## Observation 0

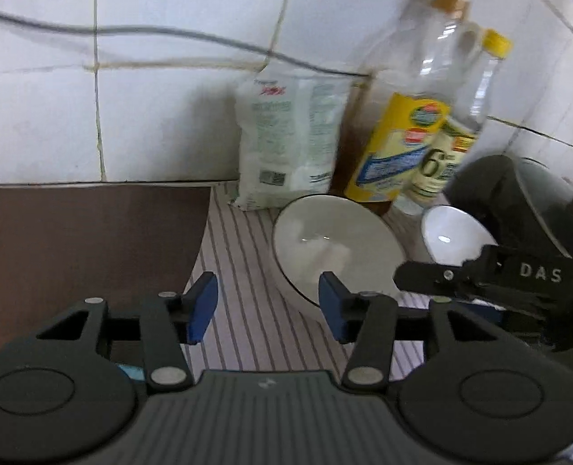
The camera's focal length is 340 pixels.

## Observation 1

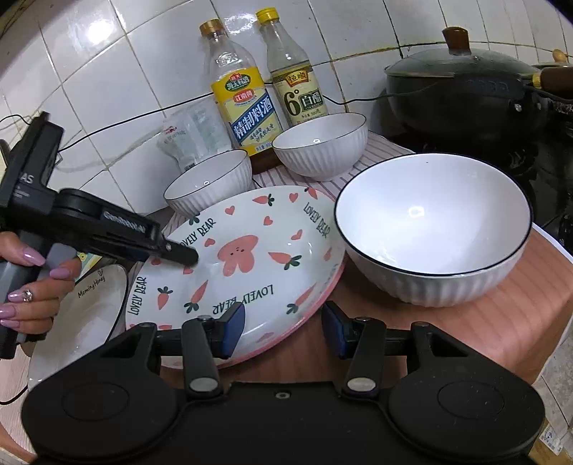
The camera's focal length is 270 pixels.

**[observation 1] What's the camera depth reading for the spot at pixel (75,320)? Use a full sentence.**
The estimated depth of the spot at pixel (75,320) from the camera is 245 millimeters.

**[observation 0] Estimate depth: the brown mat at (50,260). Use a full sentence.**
In camera coordinates, the brown mat at (50,260) has a depth of 239 millimeters.

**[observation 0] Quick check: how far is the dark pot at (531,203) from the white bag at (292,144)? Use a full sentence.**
The straight-line distance between the dark pot at (531,203) and the white bag at (292,144) is 318 millimeters.

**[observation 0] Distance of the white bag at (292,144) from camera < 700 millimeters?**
Yes

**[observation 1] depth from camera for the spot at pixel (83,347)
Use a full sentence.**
Along the camera's viewing axis, the spot at pixel (83,347) is 200 millimeters out.

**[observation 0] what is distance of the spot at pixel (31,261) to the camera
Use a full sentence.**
The distance between the lens and the spot at pixel (31,261) is 231 millimeters.

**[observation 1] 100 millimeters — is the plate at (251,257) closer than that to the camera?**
No

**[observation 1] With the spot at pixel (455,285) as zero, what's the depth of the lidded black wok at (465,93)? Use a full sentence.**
The distance from the camera to the lidded black wok at (465,93) exceeds that to the spot at pixel (455,285) by 106 millimeters.

